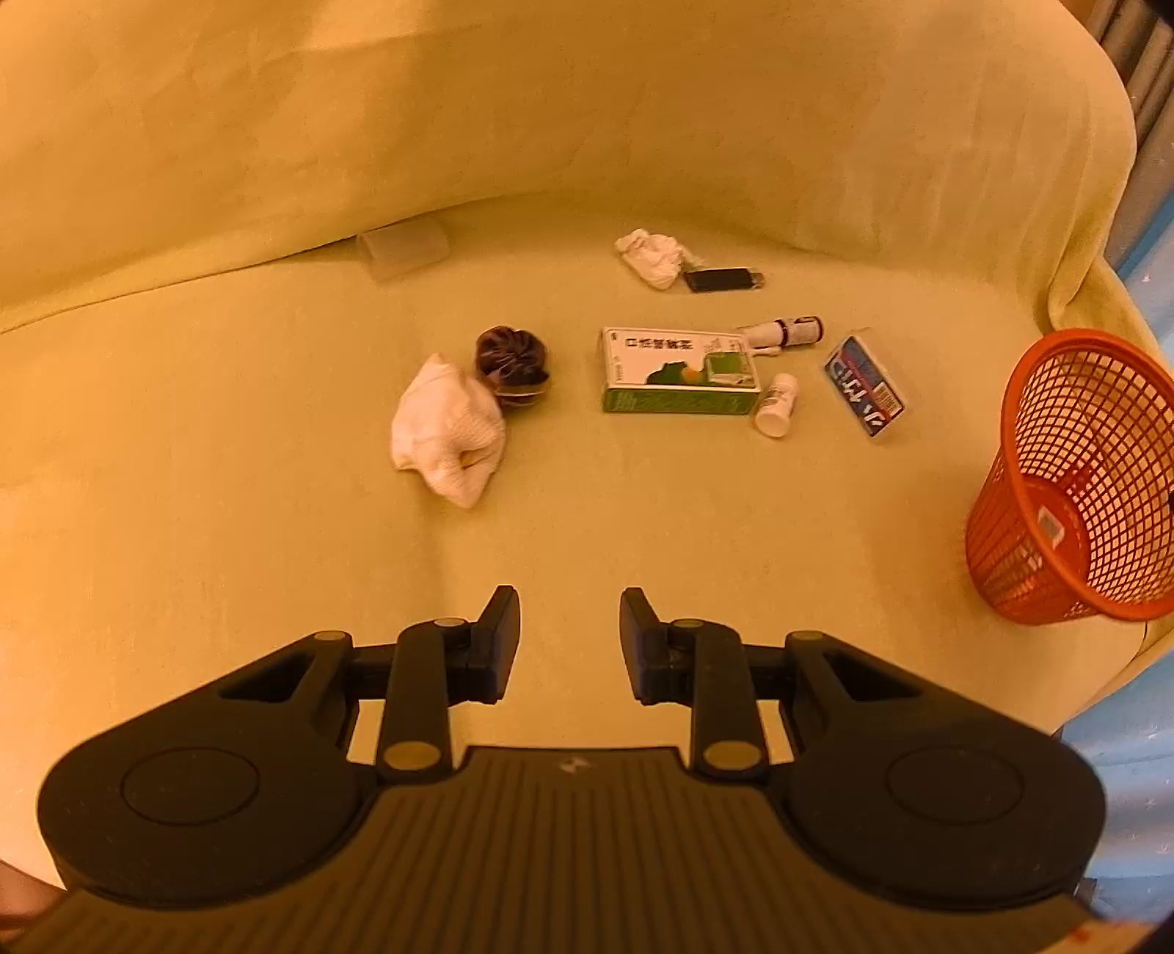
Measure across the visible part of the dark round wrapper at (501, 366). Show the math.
True size ≈ 5.1 cm
Edges: (475, 366), (548, 366)
Apparent size = 548 - 475 = 73 px
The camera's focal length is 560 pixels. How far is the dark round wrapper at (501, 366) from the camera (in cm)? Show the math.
Distance = focal length * true size / apparent size = 560 * 5.1 / 73 = 39.1 cm
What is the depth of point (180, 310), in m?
0.386
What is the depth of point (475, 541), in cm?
35.2
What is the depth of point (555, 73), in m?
0.314
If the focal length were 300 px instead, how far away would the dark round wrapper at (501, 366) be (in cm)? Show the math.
Distance = focal length * true size / apparent size = 300 * 5.1 / 73 = 21.0 cm
